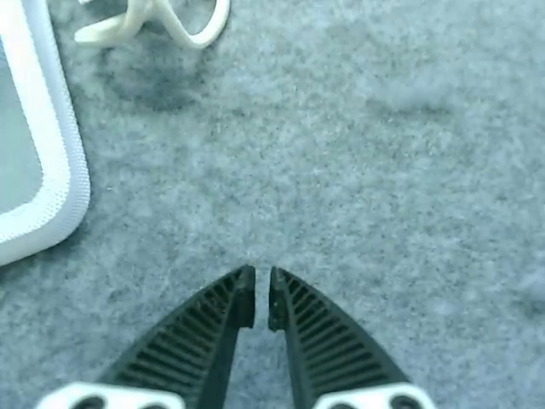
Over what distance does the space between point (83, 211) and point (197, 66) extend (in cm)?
7.6

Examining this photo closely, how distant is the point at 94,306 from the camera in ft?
0.466

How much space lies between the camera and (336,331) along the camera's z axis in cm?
9.5

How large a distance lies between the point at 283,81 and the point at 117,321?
11.5 centimetres

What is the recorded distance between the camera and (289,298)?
4.30 inches

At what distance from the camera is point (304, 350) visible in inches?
3.55

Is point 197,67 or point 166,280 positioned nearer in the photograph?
point 166,280

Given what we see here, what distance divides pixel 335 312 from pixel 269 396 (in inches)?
2.04

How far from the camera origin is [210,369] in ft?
0.278

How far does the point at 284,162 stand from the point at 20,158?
0.108 metres

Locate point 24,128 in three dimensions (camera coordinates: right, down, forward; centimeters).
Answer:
(-10.8, -3.2, 16.1)

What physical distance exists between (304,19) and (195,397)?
0.513 ft

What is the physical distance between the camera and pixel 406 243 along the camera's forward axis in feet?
0.476

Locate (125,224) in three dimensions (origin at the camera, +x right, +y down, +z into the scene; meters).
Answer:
(-0.061, 0.008, 0.149)

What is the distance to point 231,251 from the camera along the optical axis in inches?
5.74

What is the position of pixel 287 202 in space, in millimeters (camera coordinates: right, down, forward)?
(2, -1, 150)

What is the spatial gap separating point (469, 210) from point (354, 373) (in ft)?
0.305

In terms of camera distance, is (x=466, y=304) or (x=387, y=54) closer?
(x=466, y=304)

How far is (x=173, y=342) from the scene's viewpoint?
0.091m

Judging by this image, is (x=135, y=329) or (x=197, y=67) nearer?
(x=135, y=329)

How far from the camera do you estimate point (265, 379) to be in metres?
0.134
